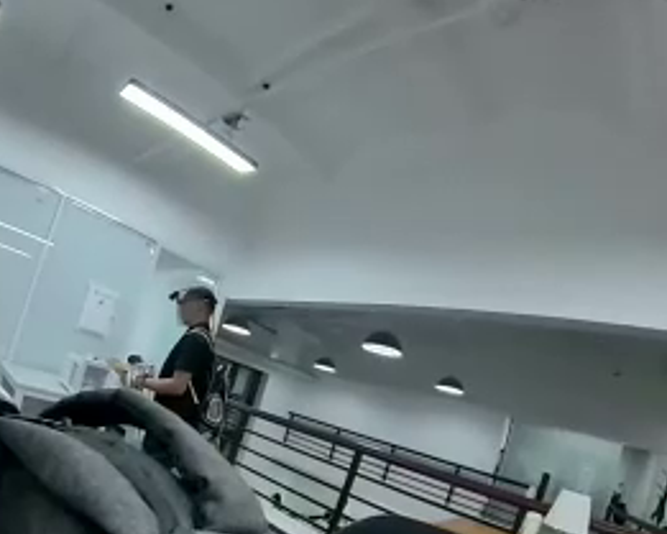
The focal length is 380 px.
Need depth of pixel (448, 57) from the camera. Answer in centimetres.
303 cm
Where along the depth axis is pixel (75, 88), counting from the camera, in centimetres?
314 cm
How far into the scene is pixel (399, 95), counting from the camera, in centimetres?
345 cm
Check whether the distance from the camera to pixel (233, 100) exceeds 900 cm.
No
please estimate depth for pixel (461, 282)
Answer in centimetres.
323 cm
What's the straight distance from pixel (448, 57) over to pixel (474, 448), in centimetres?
643 cm
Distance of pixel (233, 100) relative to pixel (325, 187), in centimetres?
132 cm
